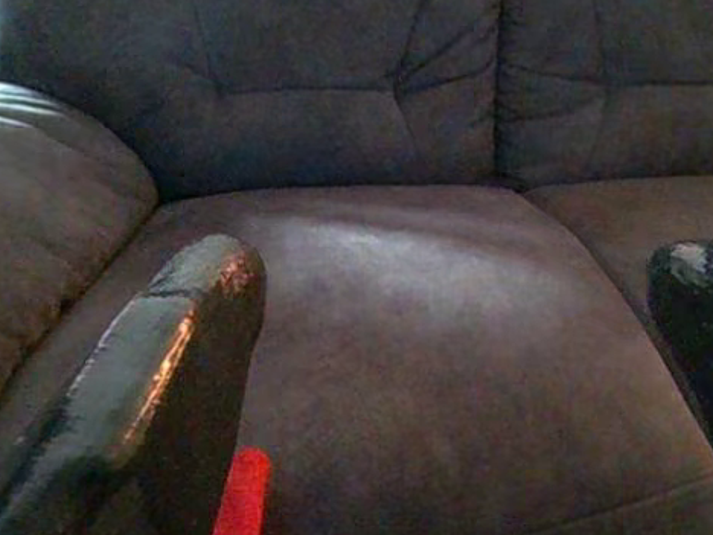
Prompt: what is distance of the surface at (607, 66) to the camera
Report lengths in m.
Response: about 0.810 m

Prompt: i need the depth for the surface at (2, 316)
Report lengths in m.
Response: about 0.421 m

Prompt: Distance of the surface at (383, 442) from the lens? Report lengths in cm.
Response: about 38.6 cm

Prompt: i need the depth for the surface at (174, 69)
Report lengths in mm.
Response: about 737 mm

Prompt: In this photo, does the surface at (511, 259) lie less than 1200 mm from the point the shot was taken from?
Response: yes

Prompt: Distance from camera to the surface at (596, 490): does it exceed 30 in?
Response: no

